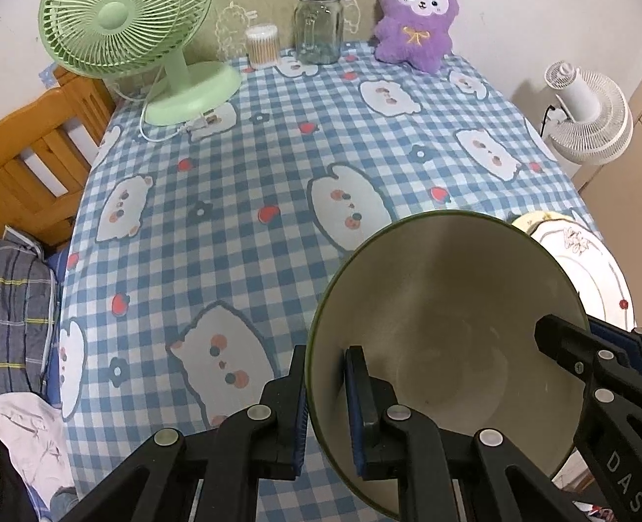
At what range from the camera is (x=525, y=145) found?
0.37 metres

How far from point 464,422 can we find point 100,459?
31.5 centimetres

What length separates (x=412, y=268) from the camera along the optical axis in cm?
13.5

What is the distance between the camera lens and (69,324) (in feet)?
0.80

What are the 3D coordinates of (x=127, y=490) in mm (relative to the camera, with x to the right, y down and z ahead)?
(-46, 53, 44)

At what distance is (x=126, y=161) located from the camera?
35.1 centimetres

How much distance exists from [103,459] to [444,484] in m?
0.31

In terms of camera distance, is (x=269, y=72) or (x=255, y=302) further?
(x=269, y=72)

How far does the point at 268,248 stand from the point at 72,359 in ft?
0.82

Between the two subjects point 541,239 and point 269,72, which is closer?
point 541,239

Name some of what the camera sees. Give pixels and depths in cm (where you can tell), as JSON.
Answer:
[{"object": "blue-and-white checked tablecloth", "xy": [272, 167], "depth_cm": 33.3}, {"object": "green desk fan", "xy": [136, 20]}, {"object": "purple plush toy", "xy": [419, 17]}, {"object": "bowl", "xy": [450, 324], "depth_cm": 14.4}]

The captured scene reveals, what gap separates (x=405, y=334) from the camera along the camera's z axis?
5.63 inches

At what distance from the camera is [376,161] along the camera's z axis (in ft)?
1.11

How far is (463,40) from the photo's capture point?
0.50 meters

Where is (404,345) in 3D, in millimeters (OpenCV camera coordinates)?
(42, 42, 143)

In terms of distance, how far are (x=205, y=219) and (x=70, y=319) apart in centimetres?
19.8

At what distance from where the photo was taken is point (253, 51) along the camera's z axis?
1.348 ft

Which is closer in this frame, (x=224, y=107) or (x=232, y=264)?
(x=232, y=264)
